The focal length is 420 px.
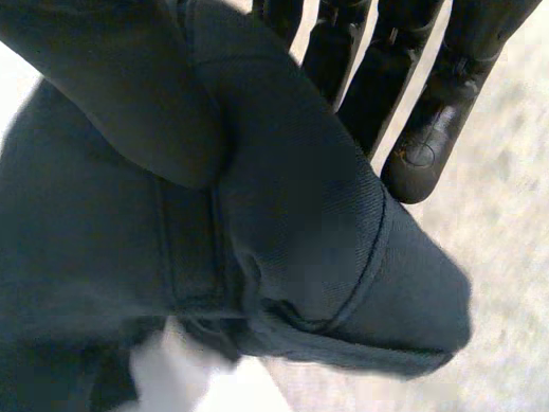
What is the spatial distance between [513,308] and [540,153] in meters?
0.18

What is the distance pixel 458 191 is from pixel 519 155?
3.22 inches

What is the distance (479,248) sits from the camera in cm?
48.9

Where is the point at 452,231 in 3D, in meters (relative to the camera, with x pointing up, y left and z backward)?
(-0.031, -0.216, -0.501)

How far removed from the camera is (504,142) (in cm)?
49.4

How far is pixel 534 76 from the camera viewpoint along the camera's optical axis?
49.1cm

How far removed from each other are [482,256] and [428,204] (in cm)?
8.6

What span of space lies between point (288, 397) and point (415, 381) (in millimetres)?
160

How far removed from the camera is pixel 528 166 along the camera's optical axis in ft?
1.58

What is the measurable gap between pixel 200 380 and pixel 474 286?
12.77 inches

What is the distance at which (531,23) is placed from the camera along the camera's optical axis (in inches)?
19.67

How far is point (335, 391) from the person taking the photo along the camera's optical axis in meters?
0.52

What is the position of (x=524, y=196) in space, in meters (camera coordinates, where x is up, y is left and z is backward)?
(0.011, -0.293, -0.480)

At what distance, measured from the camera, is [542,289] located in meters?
0.46

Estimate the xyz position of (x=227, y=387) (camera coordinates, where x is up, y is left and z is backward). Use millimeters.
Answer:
(-193, 50, -452)

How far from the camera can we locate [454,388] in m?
0.48

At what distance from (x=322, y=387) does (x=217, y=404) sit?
0.543 ft

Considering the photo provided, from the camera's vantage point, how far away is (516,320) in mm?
467
